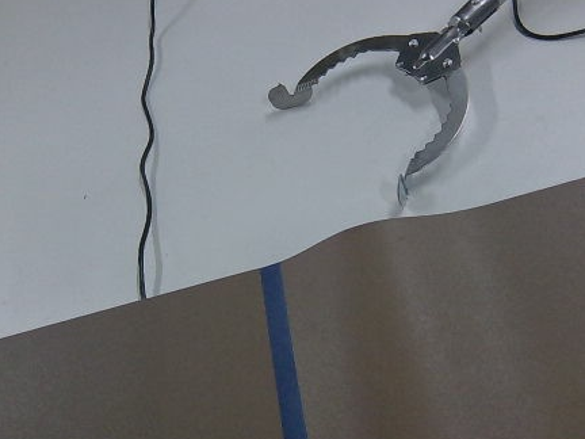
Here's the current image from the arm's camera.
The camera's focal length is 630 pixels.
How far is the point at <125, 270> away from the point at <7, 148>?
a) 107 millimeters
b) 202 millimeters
b
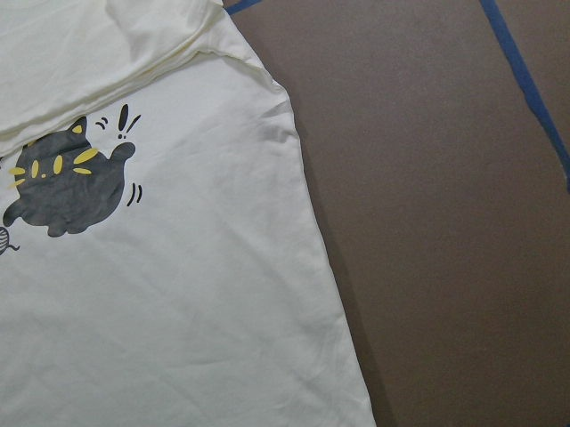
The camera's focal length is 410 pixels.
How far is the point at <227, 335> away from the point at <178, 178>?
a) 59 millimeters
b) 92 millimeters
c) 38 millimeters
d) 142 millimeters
d
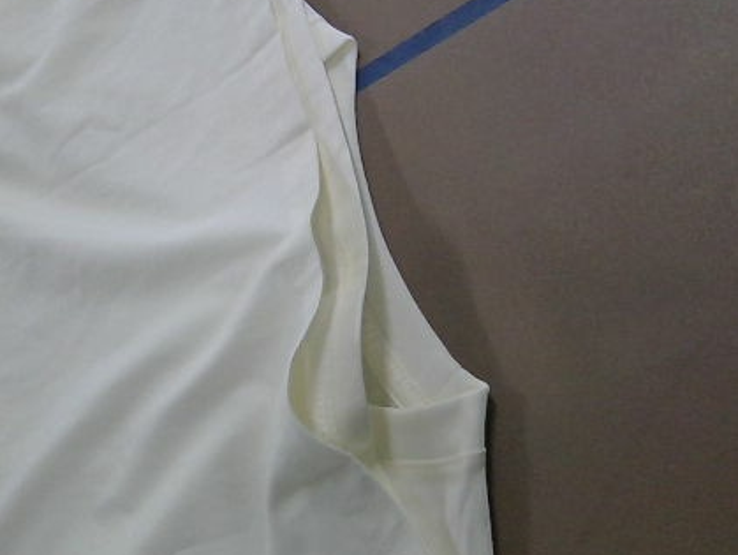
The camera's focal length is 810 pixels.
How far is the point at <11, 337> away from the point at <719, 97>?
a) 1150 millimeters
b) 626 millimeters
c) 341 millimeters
c
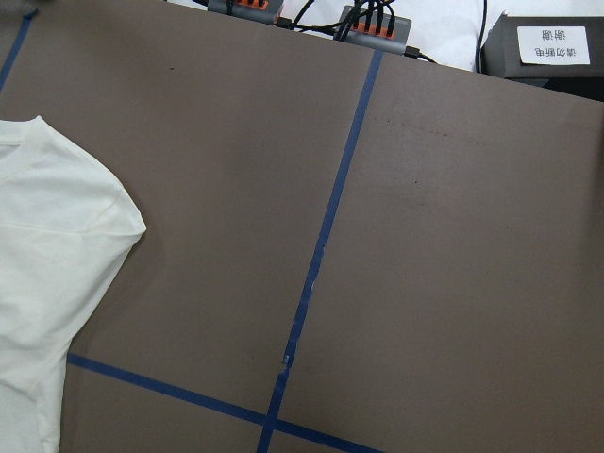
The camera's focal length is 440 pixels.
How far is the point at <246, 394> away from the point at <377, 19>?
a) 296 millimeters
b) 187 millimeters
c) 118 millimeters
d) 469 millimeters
d
